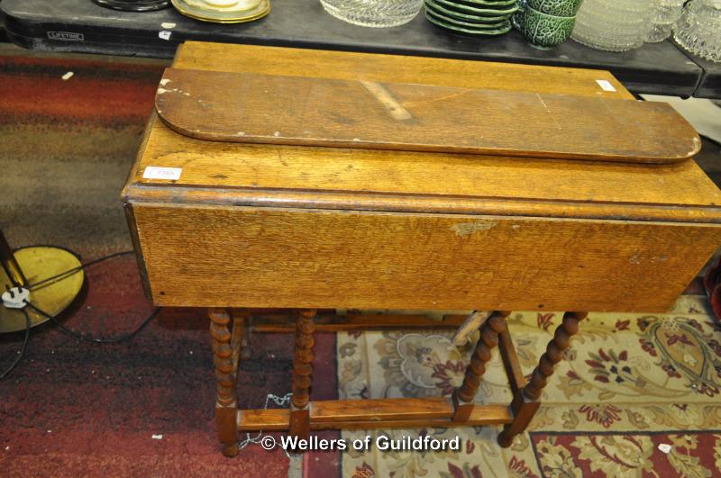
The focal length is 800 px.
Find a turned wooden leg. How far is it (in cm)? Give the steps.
Position in the image: (226, 375)
Edges: (224, 309), (228, 455)
Span in pixels = √((228 − 224)² + (455 − 309)²) = 146 px
Real span ≈ 33.0 cm
Distance from the camera = focal length × real span / span in pixels = 800 × 33.0 / 146 = 180.8 cm
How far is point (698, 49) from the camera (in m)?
2.06
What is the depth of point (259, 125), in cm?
150.2
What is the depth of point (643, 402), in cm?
219.5
